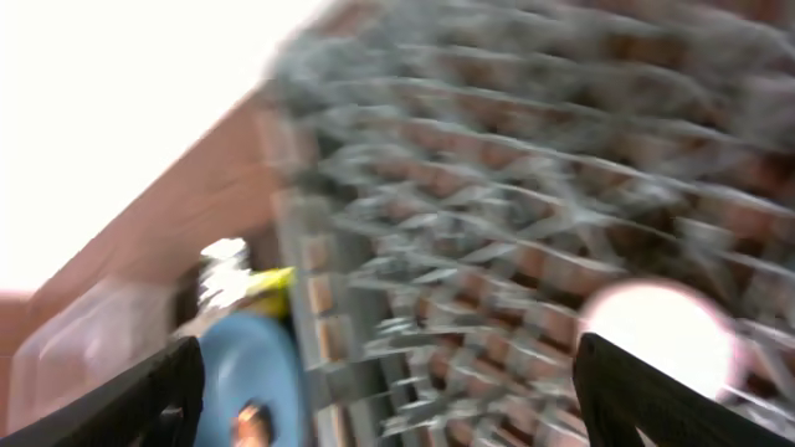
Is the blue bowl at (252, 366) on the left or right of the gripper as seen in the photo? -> left
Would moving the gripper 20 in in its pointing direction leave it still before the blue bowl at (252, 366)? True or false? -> false
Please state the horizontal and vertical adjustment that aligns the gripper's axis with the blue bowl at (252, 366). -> 6.7 in left and 11.3 in down
